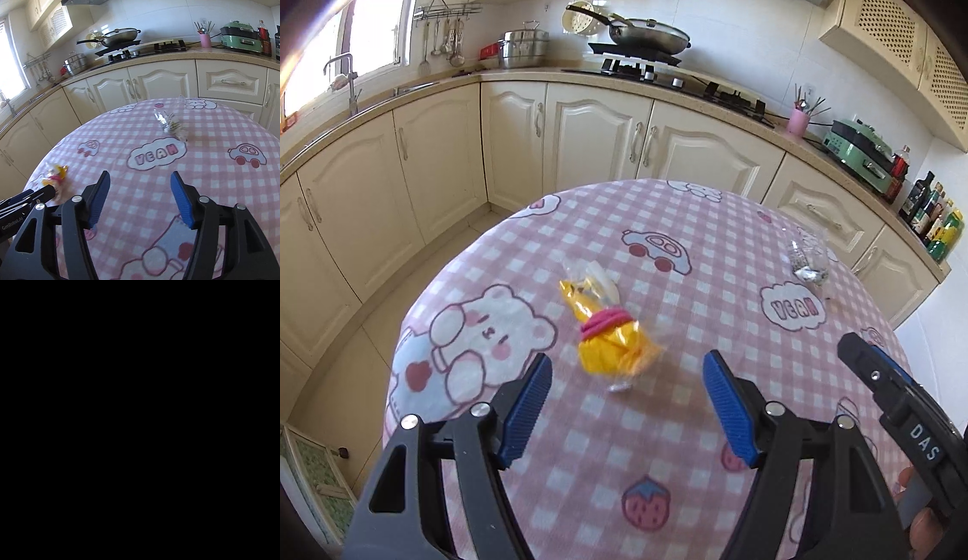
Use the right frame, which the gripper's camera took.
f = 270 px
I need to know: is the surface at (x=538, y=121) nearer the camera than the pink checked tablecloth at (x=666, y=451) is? no
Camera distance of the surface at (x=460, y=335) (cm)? 14.6
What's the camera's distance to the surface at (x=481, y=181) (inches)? 44.9
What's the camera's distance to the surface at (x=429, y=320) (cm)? 14.6
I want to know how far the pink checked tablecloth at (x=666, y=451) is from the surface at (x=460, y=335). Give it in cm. 14.5
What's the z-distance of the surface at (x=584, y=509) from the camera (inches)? 3.9
